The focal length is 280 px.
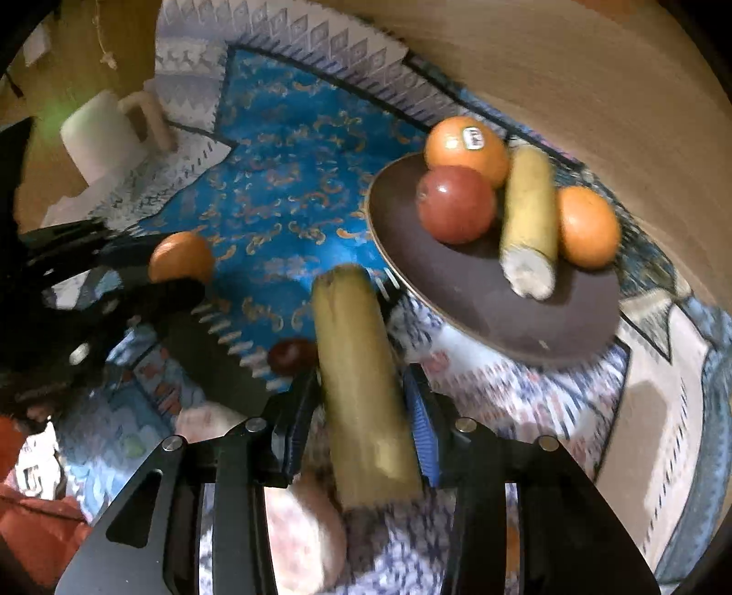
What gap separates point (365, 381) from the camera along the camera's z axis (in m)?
0.10

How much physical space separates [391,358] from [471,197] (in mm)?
95

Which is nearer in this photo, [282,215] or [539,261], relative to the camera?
[539,261]

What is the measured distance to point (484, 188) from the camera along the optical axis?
0.449ft

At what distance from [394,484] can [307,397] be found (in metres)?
0.04

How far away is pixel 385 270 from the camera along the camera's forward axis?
0.17m

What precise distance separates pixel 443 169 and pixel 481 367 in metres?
0.11

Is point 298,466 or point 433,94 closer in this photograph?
point 298,466

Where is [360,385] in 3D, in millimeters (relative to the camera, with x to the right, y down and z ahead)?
(1, 31, 103)

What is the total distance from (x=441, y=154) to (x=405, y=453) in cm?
17.5

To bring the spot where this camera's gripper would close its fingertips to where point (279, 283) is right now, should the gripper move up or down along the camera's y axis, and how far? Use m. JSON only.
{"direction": "up", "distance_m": 0.049}

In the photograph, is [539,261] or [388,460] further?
[539,261]

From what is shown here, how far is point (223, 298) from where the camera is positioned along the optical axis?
16.2 cm

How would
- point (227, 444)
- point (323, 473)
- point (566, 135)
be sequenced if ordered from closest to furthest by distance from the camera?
point (227, 444) → point (323, 473) → point (566, 135)

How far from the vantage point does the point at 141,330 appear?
0.469 feet

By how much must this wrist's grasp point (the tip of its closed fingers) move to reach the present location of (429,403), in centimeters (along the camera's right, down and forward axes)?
(2.2, -0.4, -4.2)

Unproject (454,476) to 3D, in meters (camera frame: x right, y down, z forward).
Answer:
(0.026, 0.046, 0.062)

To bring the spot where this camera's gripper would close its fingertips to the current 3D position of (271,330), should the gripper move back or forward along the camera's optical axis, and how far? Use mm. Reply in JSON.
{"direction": "forward", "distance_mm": 25}

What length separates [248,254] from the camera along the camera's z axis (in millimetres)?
180

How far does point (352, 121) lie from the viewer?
20.4 centimetres

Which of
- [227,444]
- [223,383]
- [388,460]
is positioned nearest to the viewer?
[227,444]

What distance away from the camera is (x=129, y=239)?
4.63 inches

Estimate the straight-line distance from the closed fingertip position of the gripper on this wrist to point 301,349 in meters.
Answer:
0.03

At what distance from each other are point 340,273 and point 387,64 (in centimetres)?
18.6

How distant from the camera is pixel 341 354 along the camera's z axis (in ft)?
0.37

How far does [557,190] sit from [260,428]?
0.23 metres

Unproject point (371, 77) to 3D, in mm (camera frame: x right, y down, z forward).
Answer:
(11, -184, 176)
